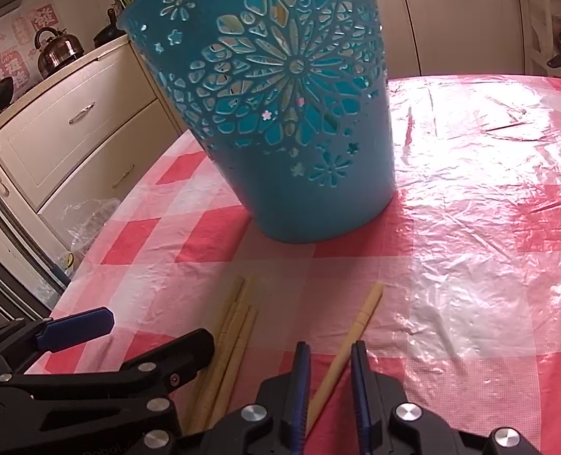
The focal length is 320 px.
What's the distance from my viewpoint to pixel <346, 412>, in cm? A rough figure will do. I'd say 10 centimeters.
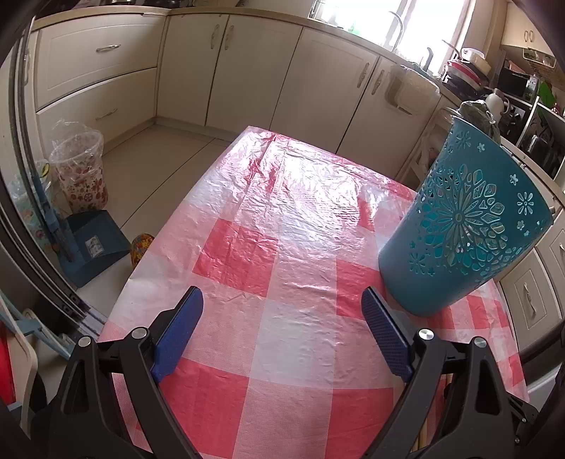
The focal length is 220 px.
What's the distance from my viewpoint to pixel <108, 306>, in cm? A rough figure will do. I'd say 43 centimeters.
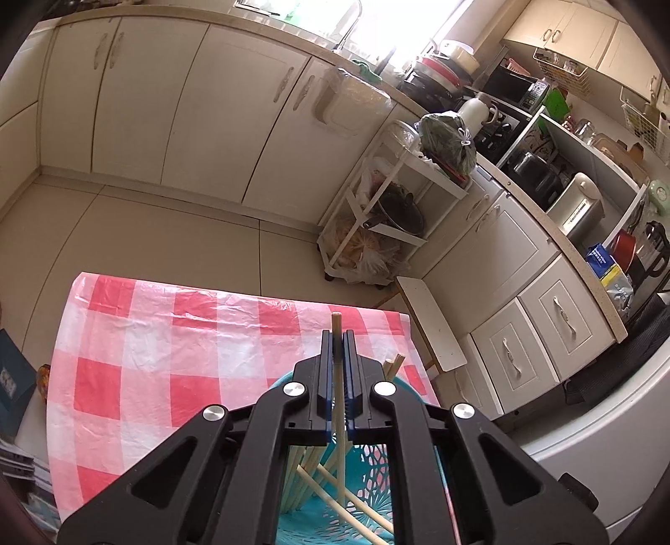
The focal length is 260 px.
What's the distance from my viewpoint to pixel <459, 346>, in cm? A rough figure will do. I'd say 84 centimeters.
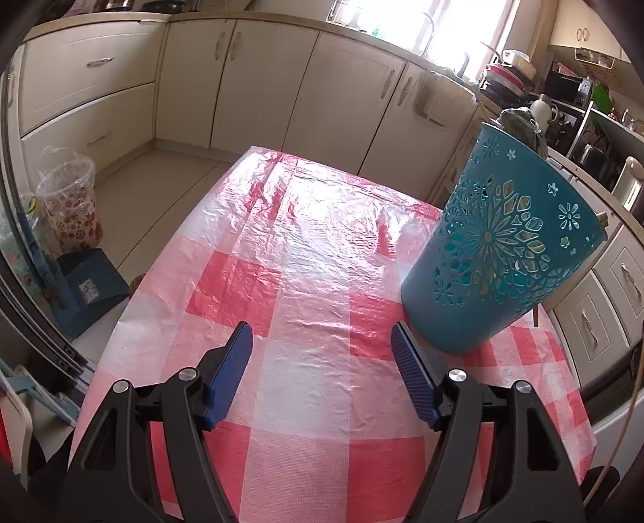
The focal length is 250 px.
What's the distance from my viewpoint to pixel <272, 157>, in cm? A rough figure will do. I'd say 31 centimeters.
